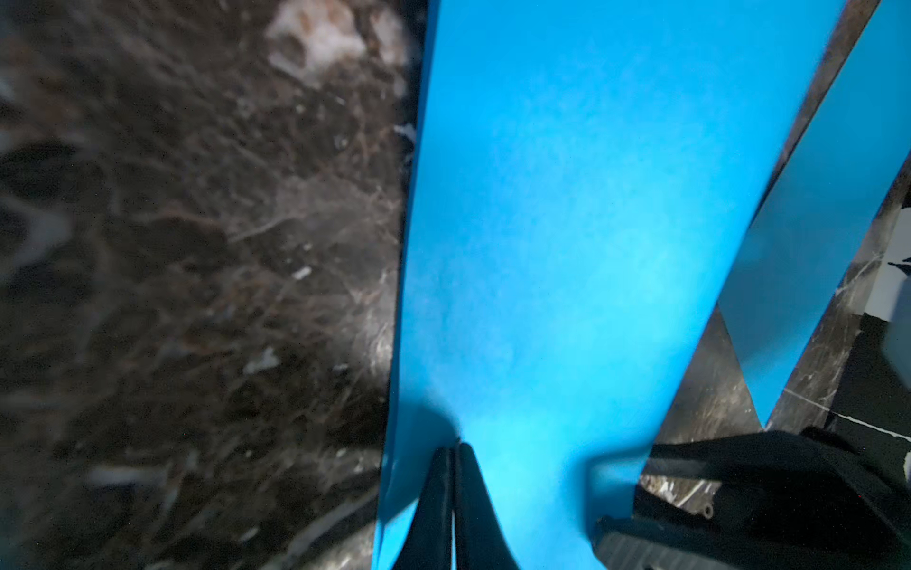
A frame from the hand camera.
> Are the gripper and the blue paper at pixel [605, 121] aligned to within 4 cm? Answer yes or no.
No.
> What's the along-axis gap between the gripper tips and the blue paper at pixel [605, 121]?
Looks like 17 mm.
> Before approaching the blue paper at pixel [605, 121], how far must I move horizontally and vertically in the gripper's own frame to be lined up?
The gripper should go 36 mm right and 85 mm up.
